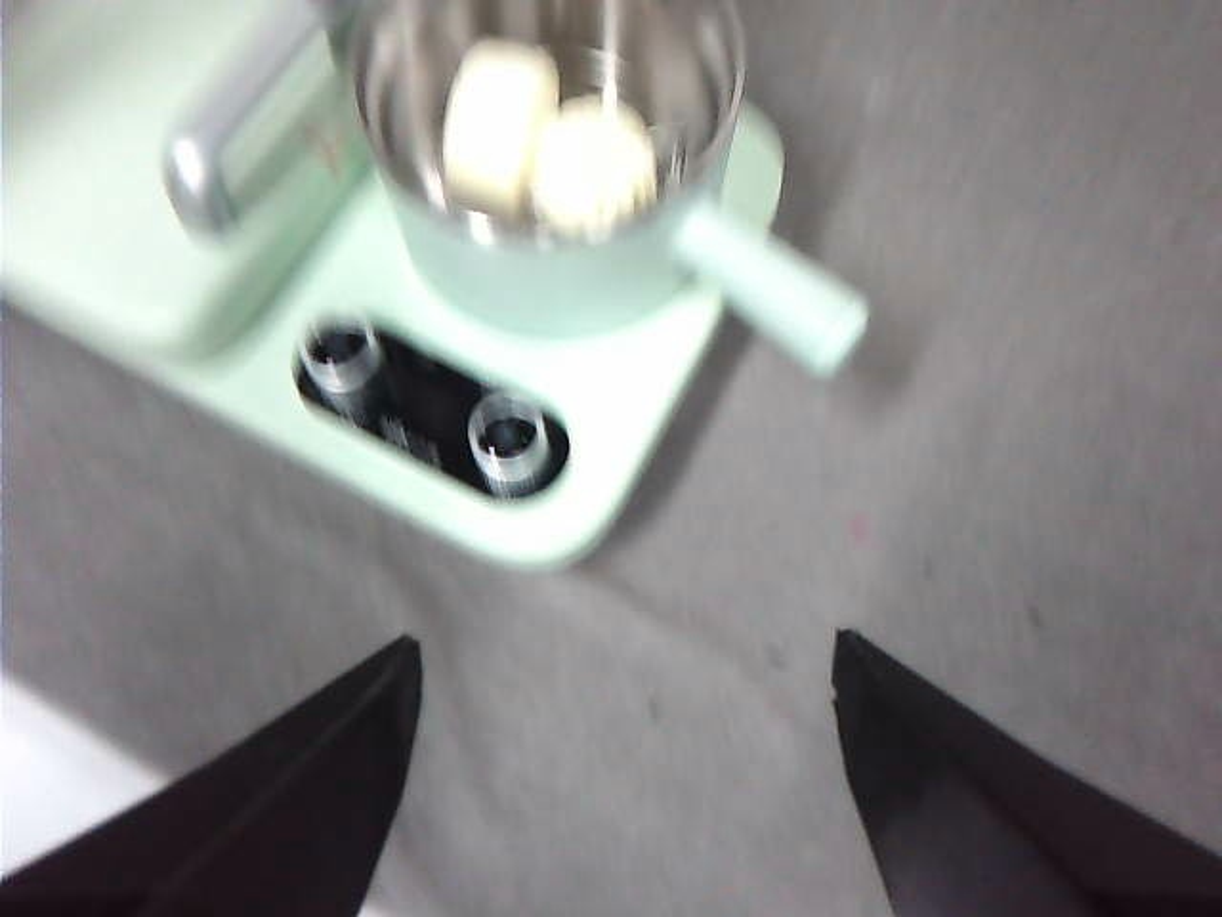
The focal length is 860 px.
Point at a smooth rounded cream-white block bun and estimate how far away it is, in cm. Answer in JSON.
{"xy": [503, 104], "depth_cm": 35.9}
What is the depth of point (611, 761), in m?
0.388
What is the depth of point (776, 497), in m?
0.436
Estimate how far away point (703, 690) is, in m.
0.400
